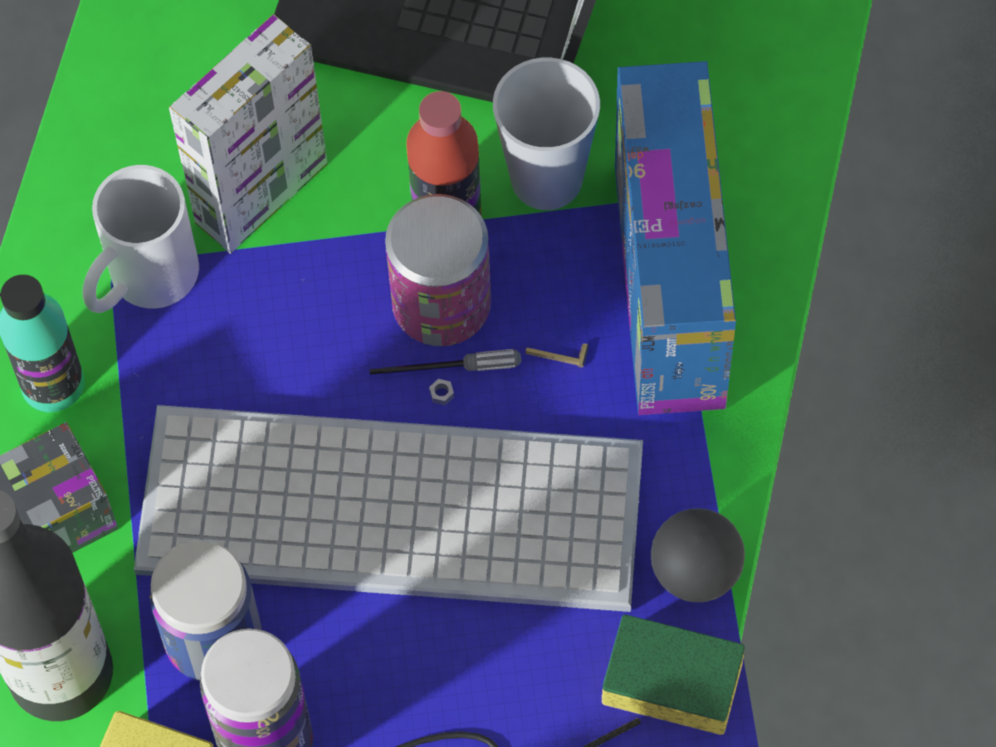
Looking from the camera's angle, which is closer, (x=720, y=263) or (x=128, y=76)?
(x=720, y=263)

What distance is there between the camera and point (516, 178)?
93.89 inches

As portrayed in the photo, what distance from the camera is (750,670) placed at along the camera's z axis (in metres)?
3.19

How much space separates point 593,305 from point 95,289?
37.1 centimetres

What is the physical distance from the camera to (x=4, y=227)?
341.8 cm

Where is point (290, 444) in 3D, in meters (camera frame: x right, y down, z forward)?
(-0.152, 0.052, 2.325)

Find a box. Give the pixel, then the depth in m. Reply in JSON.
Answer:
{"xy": [673, 238], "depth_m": 2.237}

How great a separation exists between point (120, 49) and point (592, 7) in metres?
0.41

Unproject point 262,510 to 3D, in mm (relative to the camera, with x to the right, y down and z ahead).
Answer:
(-170, 99, 2302)

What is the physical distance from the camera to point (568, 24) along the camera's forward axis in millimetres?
2473

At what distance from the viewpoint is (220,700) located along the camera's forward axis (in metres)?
2.10

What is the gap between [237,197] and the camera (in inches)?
92.55

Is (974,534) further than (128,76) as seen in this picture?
Yes

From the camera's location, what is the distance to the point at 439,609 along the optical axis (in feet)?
7.50

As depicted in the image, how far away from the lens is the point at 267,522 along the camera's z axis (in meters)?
2.30

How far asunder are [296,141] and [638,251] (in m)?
0.29

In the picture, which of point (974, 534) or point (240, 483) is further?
point (974, 534)

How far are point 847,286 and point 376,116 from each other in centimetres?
103.2

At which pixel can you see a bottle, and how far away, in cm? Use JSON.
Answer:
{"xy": [39, 345], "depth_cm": 225.8}
